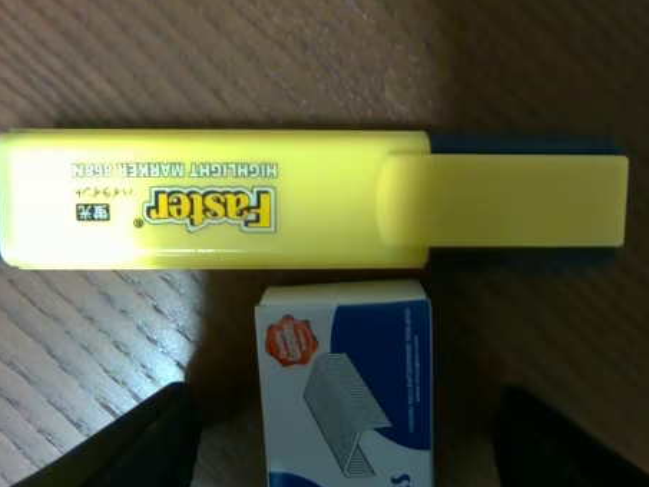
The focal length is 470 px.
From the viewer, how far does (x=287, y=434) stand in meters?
0.082

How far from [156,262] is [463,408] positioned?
67 mm

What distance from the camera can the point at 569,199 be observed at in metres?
0.075

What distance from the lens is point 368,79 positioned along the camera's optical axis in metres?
0.090

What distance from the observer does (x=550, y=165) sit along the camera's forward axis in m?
0.075

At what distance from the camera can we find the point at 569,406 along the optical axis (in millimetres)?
94

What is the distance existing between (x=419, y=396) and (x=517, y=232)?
0.108 feet

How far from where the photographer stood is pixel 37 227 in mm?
82

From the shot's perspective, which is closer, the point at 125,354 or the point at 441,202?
the point at 441,202

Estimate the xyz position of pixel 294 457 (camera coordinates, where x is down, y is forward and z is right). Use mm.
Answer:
(38, 83, -5)

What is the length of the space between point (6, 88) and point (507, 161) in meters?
0.096

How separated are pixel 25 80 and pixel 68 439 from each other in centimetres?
7.4

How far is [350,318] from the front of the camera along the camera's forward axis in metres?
0.080

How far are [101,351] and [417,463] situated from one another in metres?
0.067

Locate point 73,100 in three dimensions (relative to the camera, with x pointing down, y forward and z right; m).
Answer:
(-0.028, 0.093, -0.049)

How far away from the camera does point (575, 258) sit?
78 millimetres

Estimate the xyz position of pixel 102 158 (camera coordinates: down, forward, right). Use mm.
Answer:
(-15, 81, -38)

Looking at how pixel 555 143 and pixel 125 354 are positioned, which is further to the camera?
pixel 125 354

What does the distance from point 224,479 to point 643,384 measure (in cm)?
9.0

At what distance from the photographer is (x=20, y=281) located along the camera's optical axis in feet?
0.318
